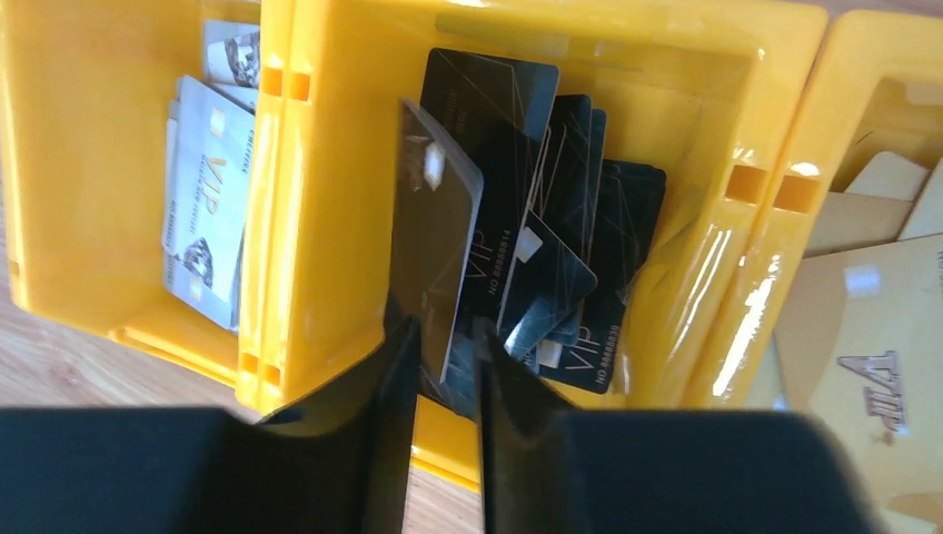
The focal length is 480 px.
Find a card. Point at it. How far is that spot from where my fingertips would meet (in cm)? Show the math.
Where the fingertips would meet: pixel (447, 327), depth ≈ 14.9 cm
Card: pixel (440, 184), depth ≈ 16.0 cm
Ahead = object depth - fingertip depth = 16.0 - 14.9 = 1.1 cm
Right of the fingertips ≈ -0.3 cm
Down from the fingertips ≈ -4.6 cm
Distance = √(ahead² + right² + down²) = √(1.1² + (-0.3)² + (-4.6)²) = 4.7 cm
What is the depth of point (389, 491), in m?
0.085
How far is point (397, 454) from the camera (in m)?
0.094
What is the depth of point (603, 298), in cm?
17.8
